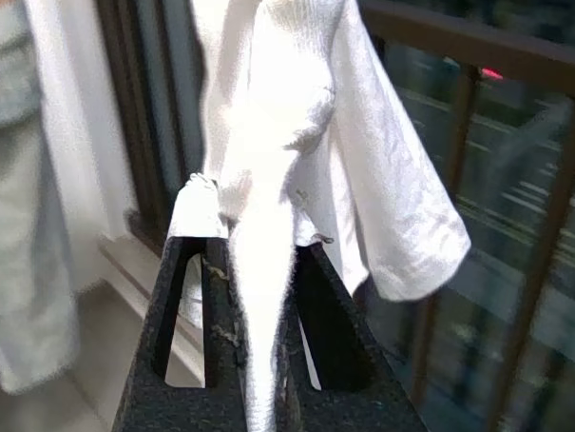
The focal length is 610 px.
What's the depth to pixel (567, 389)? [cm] 85.7cm.
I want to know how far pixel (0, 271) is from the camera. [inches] 40.5in.
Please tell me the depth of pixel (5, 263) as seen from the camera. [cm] 102.8cm.
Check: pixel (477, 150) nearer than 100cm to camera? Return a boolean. True
